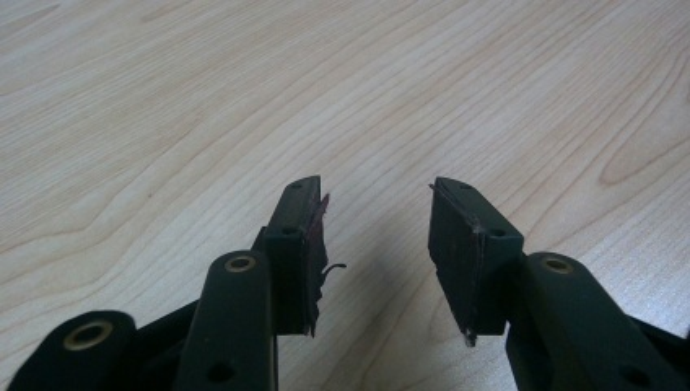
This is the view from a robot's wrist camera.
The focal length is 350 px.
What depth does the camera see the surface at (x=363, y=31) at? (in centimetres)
I'd estimate 18 cm.
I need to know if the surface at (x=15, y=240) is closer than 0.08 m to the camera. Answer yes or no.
No.
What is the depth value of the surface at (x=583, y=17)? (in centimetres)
The depth is 18 cm.
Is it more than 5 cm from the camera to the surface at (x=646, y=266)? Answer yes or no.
Yes.
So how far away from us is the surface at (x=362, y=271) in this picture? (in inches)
5 in or so.
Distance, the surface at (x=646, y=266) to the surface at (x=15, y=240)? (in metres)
Somewhere around 0.24 m.
